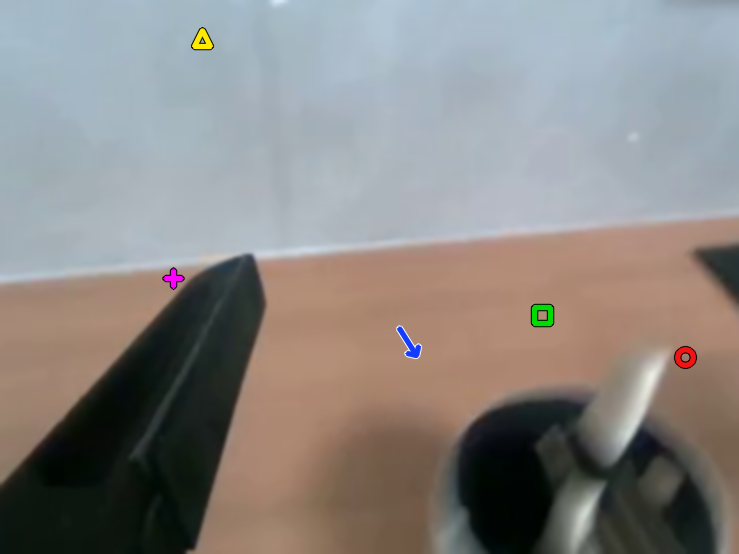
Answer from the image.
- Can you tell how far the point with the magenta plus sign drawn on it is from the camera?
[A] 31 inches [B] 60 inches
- [A] 31 inches
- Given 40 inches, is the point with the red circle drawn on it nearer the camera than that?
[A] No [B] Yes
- [B] Yes
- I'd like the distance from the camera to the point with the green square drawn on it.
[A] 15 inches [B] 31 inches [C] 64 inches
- [B] 31 inches
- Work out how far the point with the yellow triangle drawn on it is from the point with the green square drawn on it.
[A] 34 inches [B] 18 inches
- [B] 18 inches
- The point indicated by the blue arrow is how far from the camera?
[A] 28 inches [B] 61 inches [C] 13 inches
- [A] 28 inches
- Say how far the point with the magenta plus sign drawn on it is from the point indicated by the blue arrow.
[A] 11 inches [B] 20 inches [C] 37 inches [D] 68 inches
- [A] 11 inches
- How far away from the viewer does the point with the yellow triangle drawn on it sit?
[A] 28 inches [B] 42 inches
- [A] 28 inches
